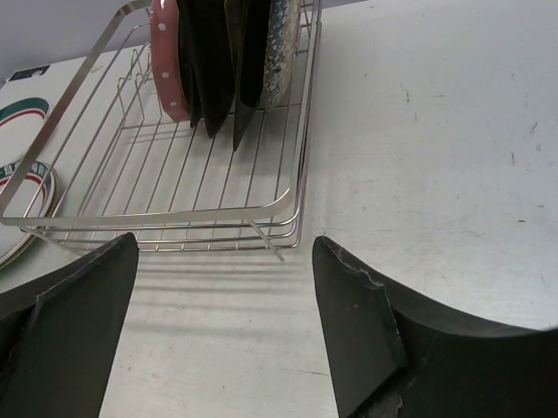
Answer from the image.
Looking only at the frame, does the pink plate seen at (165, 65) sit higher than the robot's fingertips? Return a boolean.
True.

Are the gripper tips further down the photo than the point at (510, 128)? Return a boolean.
True.

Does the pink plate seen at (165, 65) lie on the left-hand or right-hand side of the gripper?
Left.

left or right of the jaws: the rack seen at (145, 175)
Left.

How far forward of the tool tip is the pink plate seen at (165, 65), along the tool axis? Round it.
Approximately 0.29 m.

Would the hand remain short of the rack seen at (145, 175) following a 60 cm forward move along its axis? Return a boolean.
False

